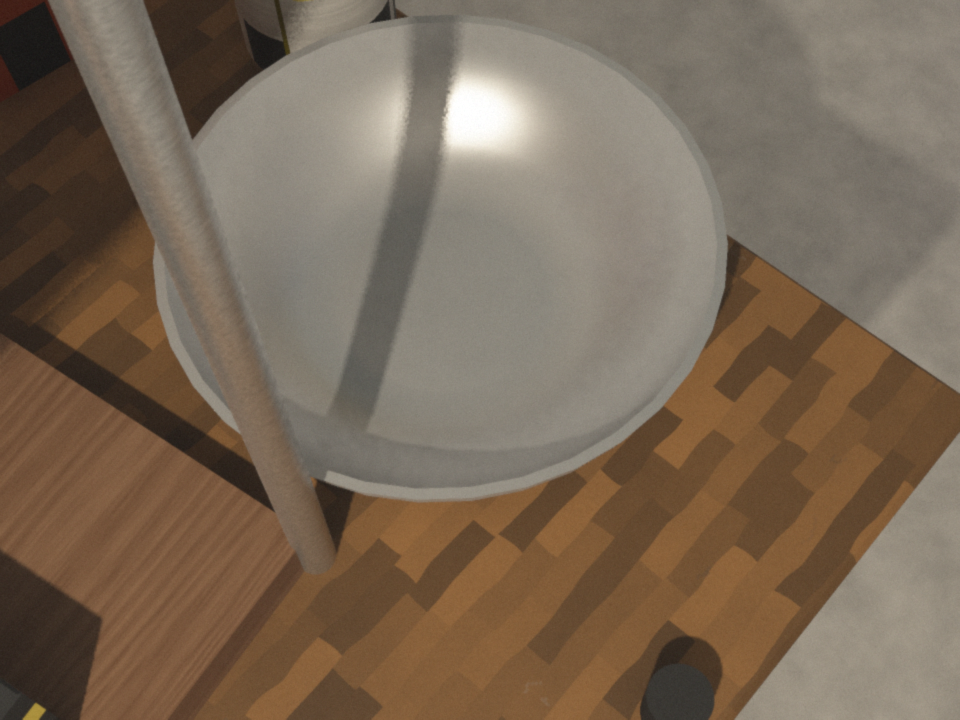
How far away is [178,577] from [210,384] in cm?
5.2

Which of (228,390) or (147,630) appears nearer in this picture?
(228,390)

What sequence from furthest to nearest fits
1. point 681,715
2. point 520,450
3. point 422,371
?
point 422,371 → point 520,450 → point 681,715

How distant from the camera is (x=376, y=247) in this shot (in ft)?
1.31

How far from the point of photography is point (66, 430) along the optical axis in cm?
35.8

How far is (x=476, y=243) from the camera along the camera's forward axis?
40.0 centimetres

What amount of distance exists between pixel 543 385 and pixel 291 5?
14.2 cm

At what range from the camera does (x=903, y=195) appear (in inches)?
54.27

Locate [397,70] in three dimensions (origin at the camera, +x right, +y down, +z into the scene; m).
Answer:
(-0.026, -0.092, 0.403)

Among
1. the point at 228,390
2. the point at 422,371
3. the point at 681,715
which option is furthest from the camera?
the point at 422,371

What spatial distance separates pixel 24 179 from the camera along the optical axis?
1.375 ft

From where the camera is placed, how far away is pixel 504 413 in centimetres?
37.2

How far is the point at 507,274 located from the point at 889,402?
121 millimetres

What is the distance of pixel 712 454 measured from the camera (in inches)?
14.56

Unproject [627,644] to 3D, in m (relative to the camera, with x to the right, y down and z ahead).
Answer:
(0.040, 0.077, 0.345)

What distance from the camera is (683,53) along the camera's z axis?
4.839 ft

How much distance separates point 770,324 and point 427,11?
47.28 inches

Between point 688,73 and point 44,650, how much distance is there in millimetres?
1253

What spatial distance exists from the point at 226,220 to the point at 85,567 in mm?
111

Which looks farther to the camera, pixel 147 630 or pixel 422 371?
pixel 422 371

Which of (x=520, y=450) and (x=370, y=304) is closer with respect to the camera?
(x=520, y=450)

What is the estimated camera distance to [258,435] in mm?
271

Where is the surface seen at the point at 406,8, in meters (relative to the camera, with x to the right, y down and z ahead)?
(-0.088, -0.419, 1.513)
